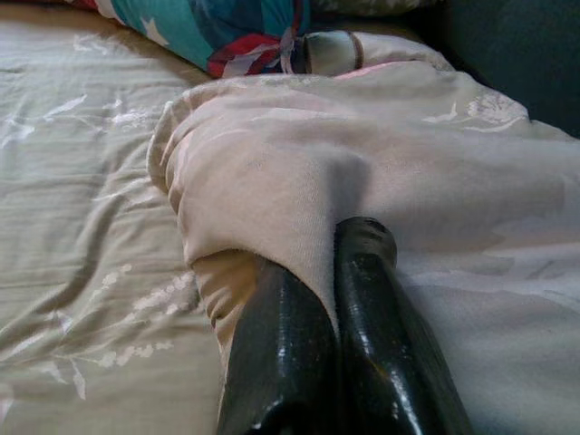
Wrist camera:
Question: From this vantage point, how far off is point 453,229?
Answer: ~11.5 centimetres

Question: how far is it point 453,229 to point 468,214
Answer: ~0.7 centimetres

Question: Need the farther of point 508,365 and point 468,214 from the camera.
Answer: Point 468,214

